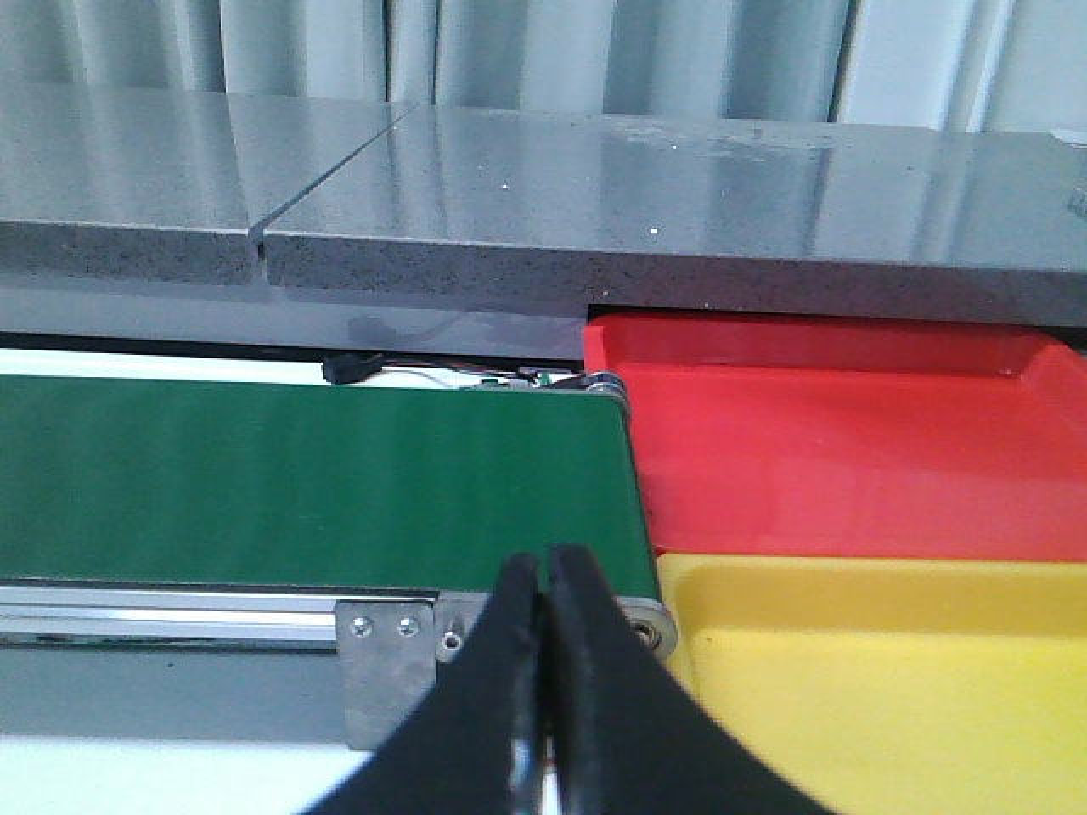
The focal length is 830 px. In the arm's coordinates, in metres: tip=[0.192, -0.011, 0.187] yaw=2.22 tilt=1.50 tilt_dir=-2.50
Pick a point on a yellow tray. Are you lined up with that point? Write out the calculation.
Yellow tray: at (901, 686)
Going straight down, the gripper lands: below the image
Error right in the image ≈ 0.145 m
Error up in the image ≈ 0.165 m
Image right, in the arm's axes = (cos(yaw), sin(yaw)) = (cos(2.22), sin(2.22)) = (-0.605, 0.797)
Image up, in the arm's axes = (-sin(yaw), cos(yaw)) = (-0.797, -0.605)
Move = error right · image right + error up · image up = 0.145 · (-0.605, 0.797) + 0.165 · (-0.797, -0.605) = (-0.219, 0.016) m
New position = tip + move = (0.192, -0.011) + (-0.219, 0.016) = (-0.027, 0.005) m
Length of the move = √((-0.219)² + 0.016²) = 0.220 m
Lined up (within 0.02 m)? 0.220 ≥ 0.02, so no
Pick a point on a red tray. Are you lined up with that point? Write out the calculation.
Red tray: at (794, 437)
Going straight down, the gripper lands: below the image
Error right in the image ≈ 0.154 m
Error up in the image ≈ 0.357 m
Image right, in the arm's axes = (cos(yaw), sin(yaw)) = (cos(2.22), sin(2.22)) = (-0.605, 0.797)
Image up, in the arm's axes = (-sin(yaw), cos(yaw)) = (-0.797, -0.605)
Move = error right · image right + error up · image up = 0.154 · (-0.605, 0.797) + 0.357 · (-0.797, -0.605) = (-0.378, -0.093) m
New position = tip + move = (0.192, -0.011) + (-0.378, -0.093) = (-0.186, -0.104) m
Length of the move = √((-0.378)² + (-0.093)²) = 0.389 m
Lined up (within 0.02 m)? 0.389 ≥ 0.02, so no
